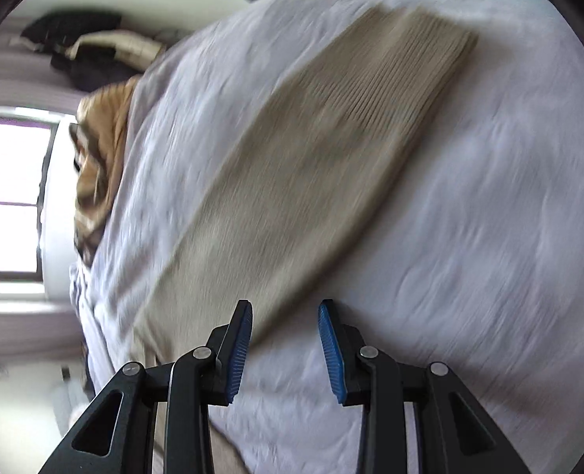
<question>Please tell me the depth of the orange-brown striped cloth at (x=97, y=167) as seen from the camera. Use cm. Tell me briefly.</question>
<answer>Somewhere near 36.8 centimeters.</answer>
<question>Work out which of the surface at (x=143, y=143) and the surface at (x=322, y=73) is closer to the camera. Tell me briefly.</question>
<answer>The surface at (x=322, y=73).</answer>
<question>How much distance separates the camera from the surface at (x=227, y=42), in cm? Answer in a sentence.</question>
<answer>Its depth is about 17.9 centimeters.</answer>
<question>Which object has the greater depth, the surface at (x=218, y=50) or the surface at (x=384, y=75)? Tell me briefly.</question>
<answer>Farther: the surface at (x=218, y=50)</answer>
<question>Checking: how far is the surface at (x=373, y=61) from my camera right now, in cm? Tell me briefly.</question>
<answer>Looks like 10.1 centimeters.</answer>
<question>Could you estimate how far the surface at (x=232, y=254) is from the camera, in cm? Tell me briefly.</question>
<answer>Around 17.0 centimeters.</answer>
